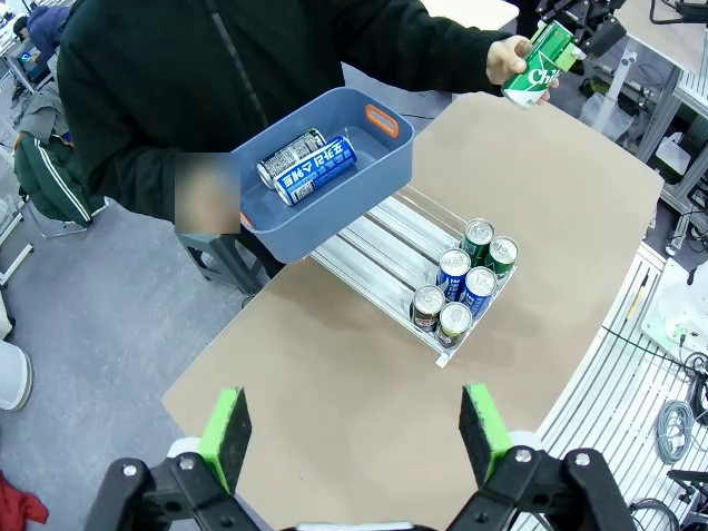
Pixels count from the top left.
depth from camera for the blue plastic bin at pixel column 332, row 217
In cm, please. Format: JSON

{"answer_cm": 56.8}

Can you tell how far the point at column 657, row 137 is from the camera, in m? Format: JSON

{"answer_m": 1.501}

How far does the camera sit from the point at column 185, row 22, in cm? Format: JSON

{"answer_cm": 50.5}

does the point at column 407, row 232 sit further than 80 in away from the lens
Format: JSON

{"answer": false}

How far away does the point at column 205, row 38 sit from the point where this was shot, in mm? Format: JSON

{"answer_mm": 534}

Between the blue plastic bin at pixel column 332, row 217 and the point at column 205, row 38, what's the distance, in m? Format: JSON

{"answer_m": 0.358}

